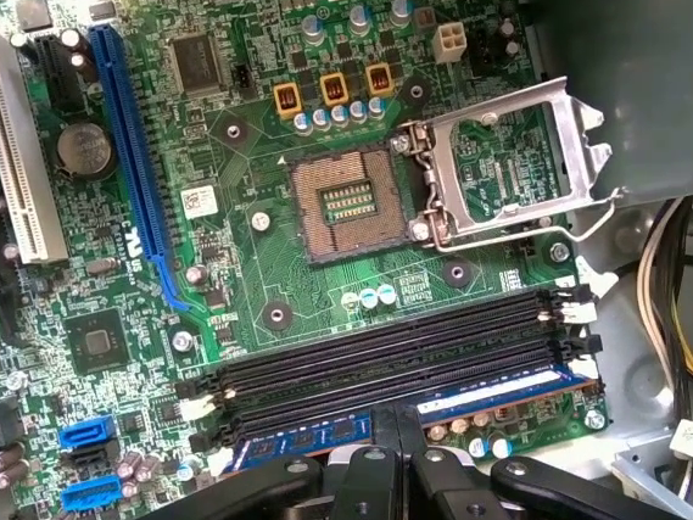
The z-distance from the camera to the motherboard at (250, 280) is 195 mm.
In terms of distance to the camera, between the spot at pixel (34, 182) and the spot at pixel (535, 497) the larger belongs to the spot at pixel (34, 182).
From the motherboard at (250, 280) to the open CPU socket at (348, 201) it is 51 mm.
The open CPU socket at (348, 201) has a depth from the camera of 194 mm.
